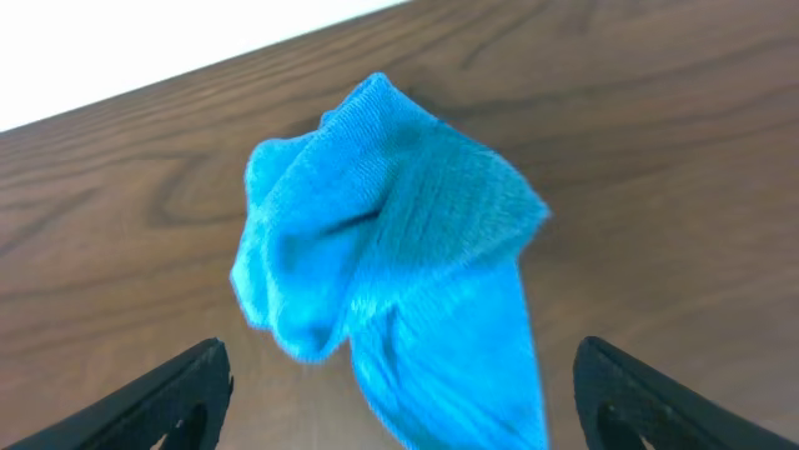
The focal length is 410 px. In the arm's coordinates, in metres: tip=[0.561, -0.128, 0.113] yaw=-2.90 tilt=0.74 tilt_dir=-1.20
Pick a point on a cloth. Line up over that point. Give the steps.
Cloth: pixel (395, 214)
Going straight down, the gripper lands at: (422, 361)
Offset right in the image ≈ -0.011 m
Offset up in the image ≈ 0.065 m
Image right, in the arm's axes = (cos(yaw), sin(yaw)) = (cos(-2.90), sin(-2.90)) = (-0.971, -0.239)
Image up, in the arm's axes = (-sin(yaw), cos(yaw)) = (0.239, -0.971)
Move = offset right * image right + offset up * image up = -0.011 * (-0.971, -0.239) + 0.065 * (0.239, -0.971) = (0.026, -0.060) m
Goal = tip + move = (0.561, -0.128) + (0.026, -0.060) = (0.587, -0.188) m
Length of the move = sqrt(0.026^2 + (-0.060)^2) = 0.065 m
Lined up already (within 0.02 m)? 0.065 >= 0.02, so no
